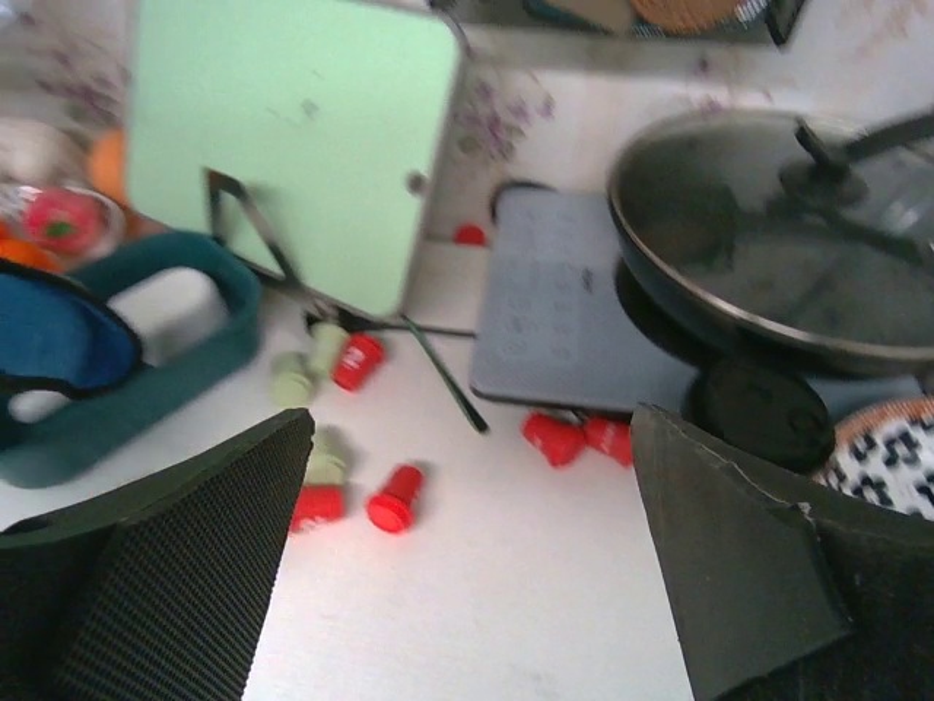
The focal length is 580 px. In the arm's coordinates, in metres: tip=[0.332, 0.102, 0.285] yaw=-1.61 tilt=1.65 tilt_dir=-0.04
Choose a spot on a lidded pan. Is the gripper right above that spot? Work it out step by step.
Lidded pan: pixel (790, 241)
Spot straight below the gripper: (465, 697)
Gap right in the picture ~ 0.249 m
Gap up in the picture ~ 0.275 m
Picture right, in the arm's axes = (cos(yaw), sin(yaw)) = (cos(-1.61), sin(-1.61)) = (-0.039, -0.999)
Picture up, in the arm's axes = (-sin(yaw), cos(yaw)) = (0.999, -0.039)
Move = gap right * picture right + gap up * picture up = 0.249 * (-0.039, -0.999) + 0.275 * (0.999, -0.039) = (0.265, -0.259) m
Goal = tip + move = (0.332, 0.102) + (0.265, -0.259) = (0.597, -0.157) m
Distance to move = sqrt(0.265**2 + (-0.259)**2) = 0.371 m
Lined up (within 0.02 m)? 0.371 >= 0.02, so no
